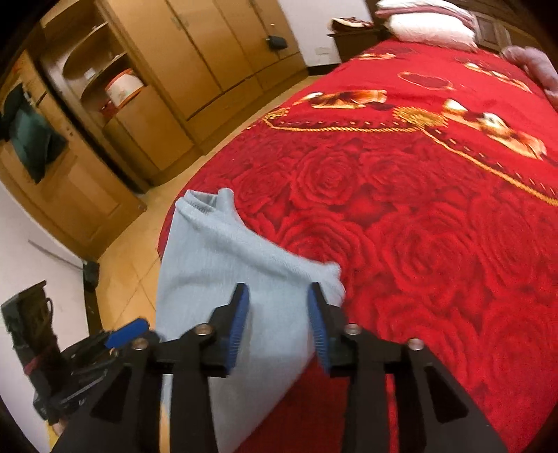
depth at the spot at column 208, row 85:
51.0 inches
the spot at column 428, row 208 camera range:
6.0 inches
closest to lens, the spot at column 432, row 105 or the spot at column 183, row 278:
the spot at column 183, row 278
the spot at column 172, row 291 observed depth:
6.6 inches
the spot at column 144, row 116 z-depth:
44.7 inches
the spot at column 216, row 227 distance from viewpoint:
6.1 inches
